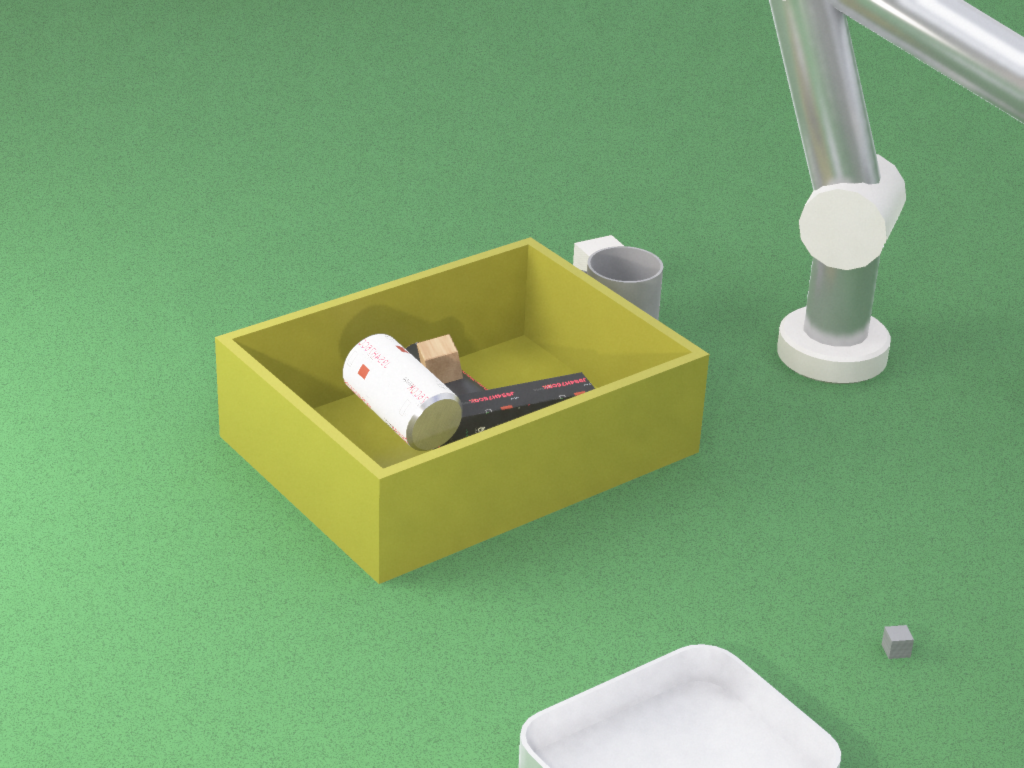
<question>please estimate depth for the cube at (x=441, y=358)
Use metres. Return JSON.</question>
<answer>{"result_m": 2.02}</answer>
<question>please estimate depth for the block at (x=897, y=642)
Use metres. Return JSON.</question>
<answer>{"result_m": 1.76}</answer>
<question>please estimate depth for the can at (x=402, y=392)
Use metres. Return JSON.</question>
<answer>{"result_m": 1.88}</answer>
